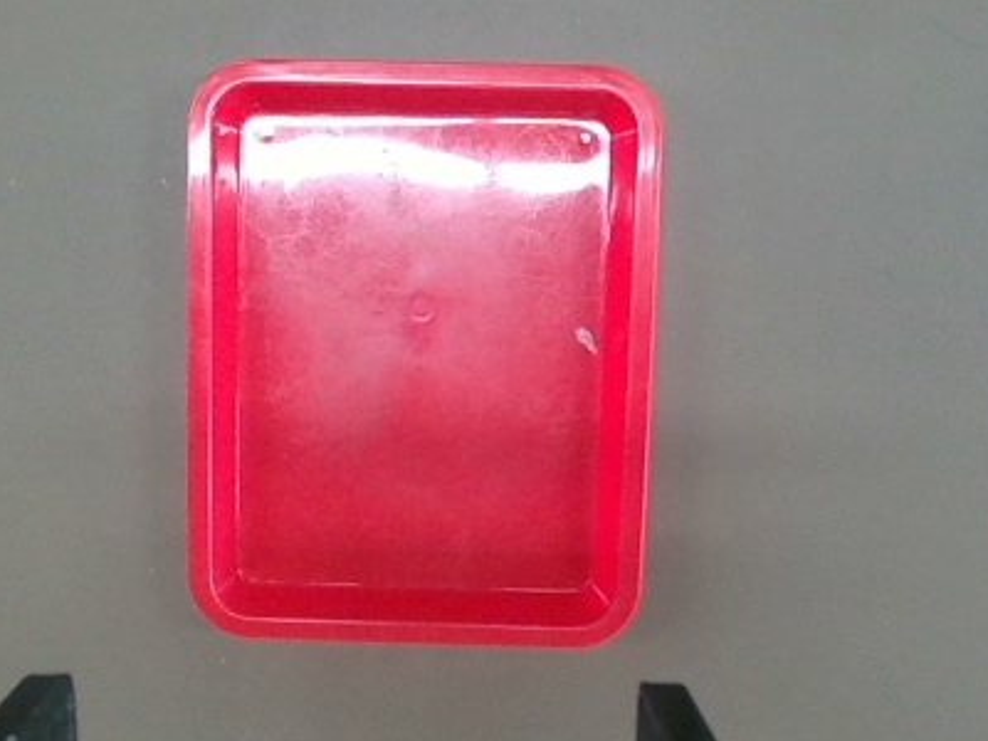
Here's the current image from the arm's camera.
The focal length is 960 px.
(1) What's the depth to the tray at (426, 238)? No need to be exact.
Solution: around 0.57 m
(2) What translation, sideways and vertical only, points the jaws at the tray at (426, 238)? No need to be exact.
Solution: right 0.01 m, up 0.08 m
